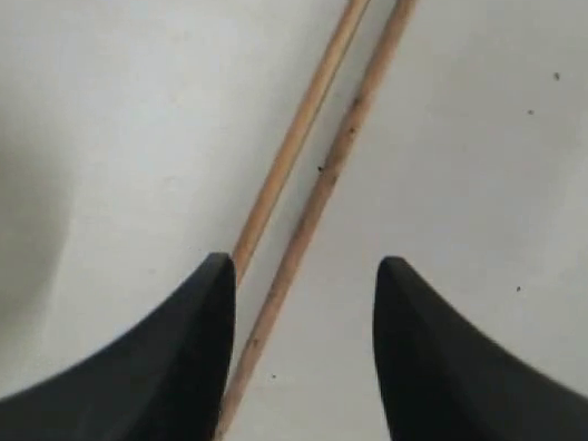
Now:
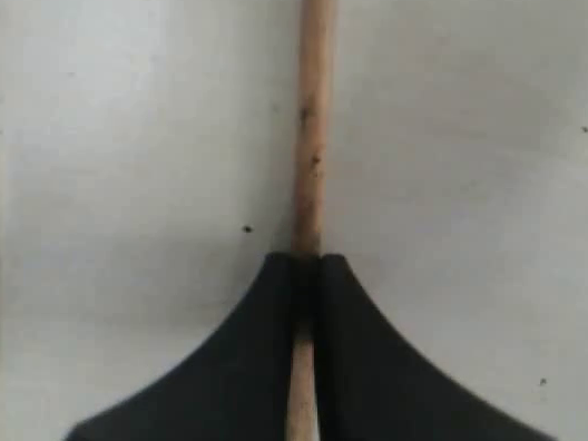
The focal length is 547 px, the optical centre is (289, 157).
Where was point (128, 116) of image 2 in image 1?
[268, 104]
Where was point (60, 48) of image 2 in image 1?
[236, 65]
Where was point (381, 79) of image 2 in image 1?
[413, 87]
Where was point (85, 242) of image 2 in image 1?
[236, 178]
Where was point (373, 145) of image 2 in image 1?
[408, 126]
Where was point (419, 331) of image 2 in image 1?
[437, 251]
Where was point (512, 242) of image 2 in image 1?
[496, 192]
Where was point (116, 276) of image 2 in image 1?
[251, 202]
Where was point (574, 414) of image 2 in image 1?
[546, 323]
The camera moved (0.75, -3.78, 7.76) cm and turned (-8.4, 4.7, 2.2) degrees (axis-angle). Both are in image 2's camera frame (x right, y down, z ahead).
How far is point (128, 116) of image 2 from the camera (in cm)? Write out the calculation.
Same point in image 1: (268, 104)
Lens distortion: small
Corrected for the turn = (268, 104) rotated by (8.4, -4.7, -2.2) degrees = (218, 22)
Shift in y = 22 - 116 = -94 px
Pixels from centre = 22 - 157 = -135 px
Depth = (focal length * move down - pixels from centre * move ahead) / shift = (547 * (-3.78) - (-135) * 7.76) / (-94) = (-2067.66 - (-1047.6)) / (-94) = -1020.06 / (-94) = 10.9 cm
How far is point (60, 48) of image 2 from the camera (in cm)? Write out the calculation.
Same point in image 1: (236, 65)
Lens distortion: small
Corrected for the turn = (236, 65) rotated by (8.4, -4.7, -2.2) degrees = (182, -19)
Shift in x = 182 - 60 = 122 px
Pixels from centre = 182 - 289 = -107 px
Depth = (focal length * move right - pixels from centre * move ahead) / shift = (547 * 0.75 - (-107) * 7.76) / 122 = (410.25 - (-830.32)) / 122 = 1240.57 / 122 = 10.2 cm
